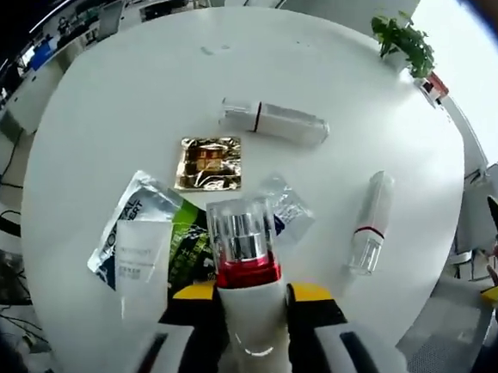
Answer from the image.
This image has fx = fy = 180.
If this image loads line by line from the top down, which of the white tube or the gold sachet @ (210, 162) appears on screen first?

the gold sachet

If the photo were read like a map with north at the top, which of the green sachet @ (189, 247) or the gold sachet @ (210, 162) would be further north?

the gold sachet

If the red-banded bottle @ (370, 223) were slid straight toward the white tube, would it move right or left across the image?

left

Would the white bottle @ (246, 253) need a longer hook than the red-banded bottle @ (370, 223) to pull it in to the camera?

no

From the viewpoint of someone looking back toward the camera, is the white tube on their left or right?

right

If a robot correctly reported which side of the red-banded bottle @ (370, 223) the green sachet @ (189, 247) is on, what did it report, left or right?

left

